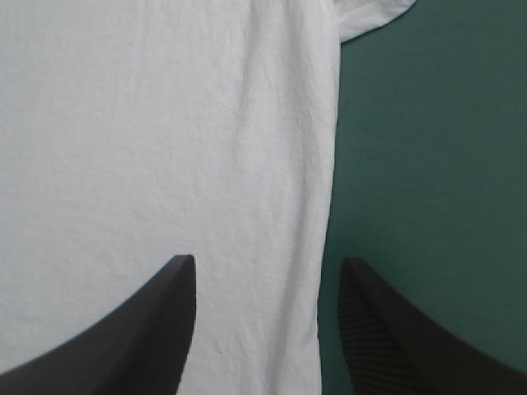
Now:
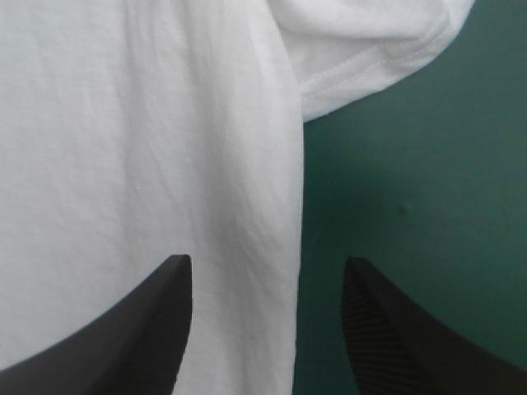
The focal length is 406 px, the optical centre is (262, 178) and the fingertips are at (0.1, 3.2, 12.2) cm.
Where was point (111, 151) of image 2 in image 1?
[237, 63]
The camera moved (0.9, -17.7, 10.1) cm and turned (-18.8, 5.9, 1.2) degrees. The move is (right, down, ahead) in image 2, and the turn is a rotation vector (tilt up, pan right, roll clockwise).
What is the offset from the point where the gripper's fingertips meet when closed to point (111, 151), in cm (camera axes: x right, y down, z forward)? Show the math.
Same point in image 1: (237, 63)
Lens distortion: small
With the camera's turn undone = (237, 63) rotated by (18.8, -5.9, -1.2) degrees = (182, -104)
Disparity in y = -104 - 151 = -255 px
Pixels from centre = -104 - 178 = -282 px
Depth = (focal length × move down - pixels from centre × move ahead) / disparity = (406 × (-17.7) - (-282) × 10.1) / (-255) = (-7186.2 - (-2848.2)) / (-255) = -4338 / (-255) = 17.0 cm
Right of the camera = (x - centre x) × depth / focal length = (111 - 262) × 17.0 / 406 = -6.3 cm
Down from the camera = (y - centre y) × depth / focal length = (151 - 178) × 17.0 / 406 = -1.1 cm
From the fingertips = (right, down, depth) - fingertips = (-6.3, -1.1, 17.0) - (0.1, 3.2, 12.2) = (-6.4, -4.3, 4.8) cm
Between the fingers? no
